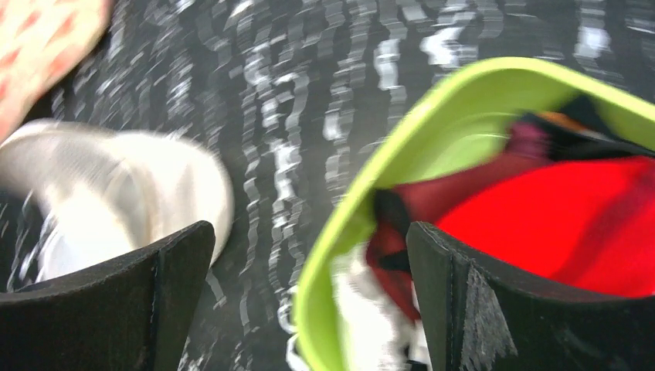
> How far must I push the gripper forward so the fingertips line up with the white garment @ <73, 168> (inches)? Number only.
3.8
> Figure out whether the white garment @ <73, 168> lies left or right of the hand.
left
